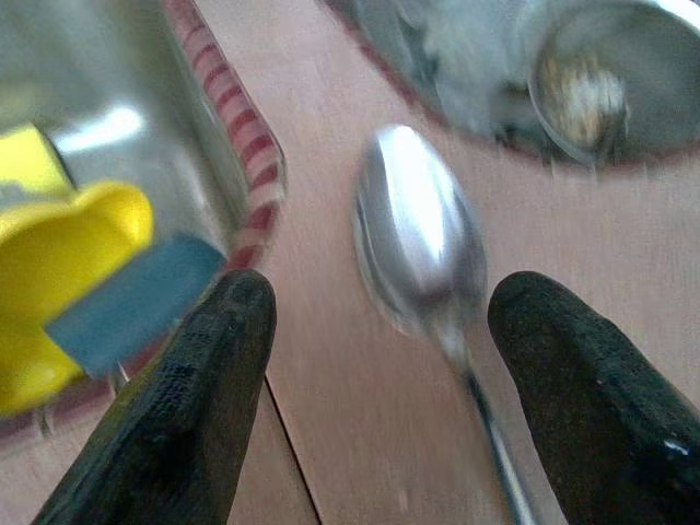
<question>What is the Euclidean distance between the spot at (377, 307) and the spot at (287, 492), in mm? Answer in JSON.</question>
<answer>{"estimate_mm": 57}</answer>
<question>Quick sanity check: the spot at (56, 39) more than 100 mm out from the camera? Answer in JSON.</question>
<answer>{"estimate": true}</answer>
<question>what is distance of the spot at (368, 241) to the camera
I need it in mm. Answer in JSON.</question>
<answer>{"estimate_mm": 149}</answer>
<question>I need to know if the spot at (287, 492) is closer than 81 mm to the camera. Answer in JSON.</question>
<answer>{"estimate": false}</answer>
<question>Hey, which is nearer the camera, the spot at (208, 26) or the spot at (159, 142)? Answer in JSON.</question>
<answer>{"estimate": "spot at (208, 26)"}</answer>
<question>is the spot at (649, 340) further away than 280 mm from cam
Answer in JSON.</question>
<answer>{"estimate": false}</answer>
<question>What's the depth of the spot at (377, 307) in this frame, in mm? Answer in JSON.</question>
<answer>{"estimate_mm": 138}</answer>
